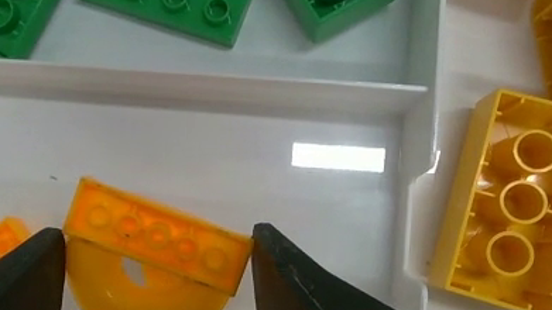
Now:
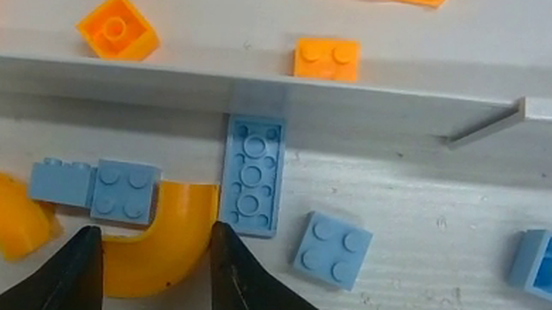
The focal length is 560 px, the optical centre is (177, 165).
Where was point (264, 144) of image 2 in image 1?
hidden
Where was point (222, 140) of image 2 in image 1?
hidden
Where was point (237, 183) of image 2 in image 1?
hidden
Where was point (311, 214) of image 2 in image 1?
out of view
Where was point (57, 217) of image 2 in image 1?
out of view
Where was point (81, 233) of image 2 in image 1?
on the gripper
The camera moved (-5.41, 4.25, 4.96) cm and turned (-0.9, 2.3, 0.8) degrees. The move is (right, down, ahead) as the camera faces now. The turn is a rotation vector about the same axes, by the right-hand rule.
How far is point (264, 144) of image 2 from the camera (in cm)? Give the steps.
Same point in image 1: hidden, so can't triangulate
Estimated depth ≈ 15.2 cm
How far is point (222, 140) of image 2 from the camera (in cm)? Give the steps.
Same point in image 1: hidden, so can't triangulate
Estimated depth ≈ 15.7 cm
